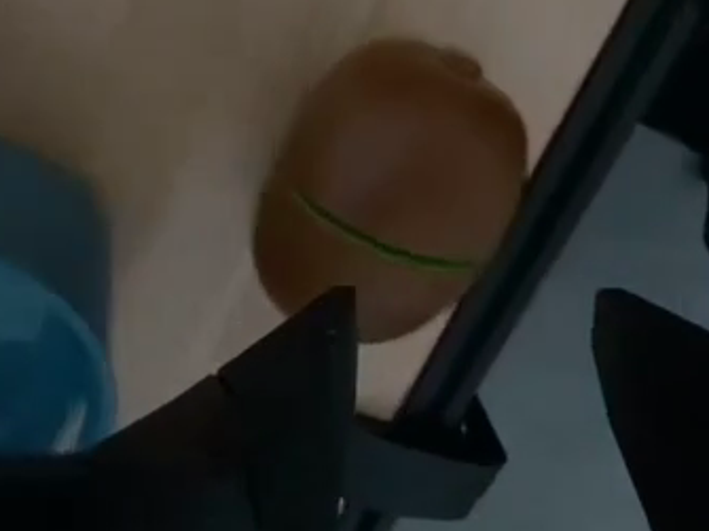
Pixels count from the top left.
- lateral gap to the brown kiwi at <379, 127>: 1.7 cm left.
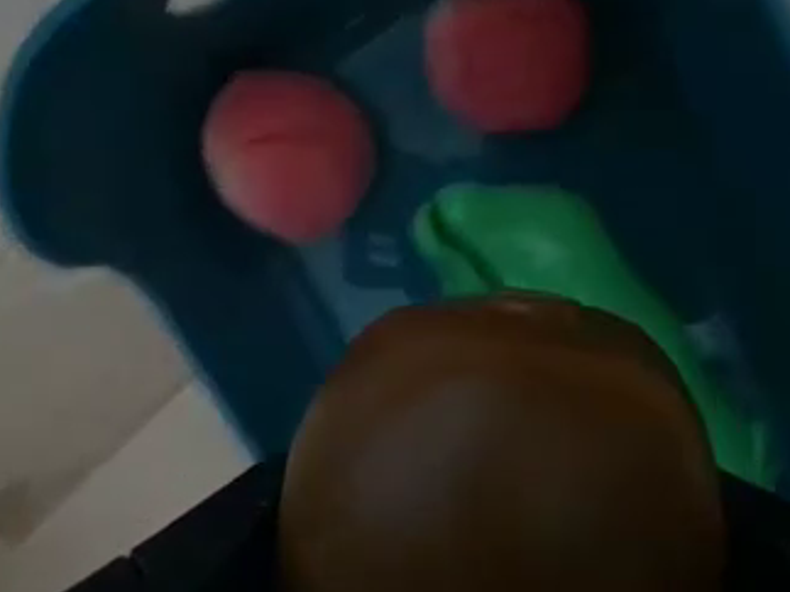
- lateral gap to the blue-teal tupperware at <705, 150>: 4.4 cm right.
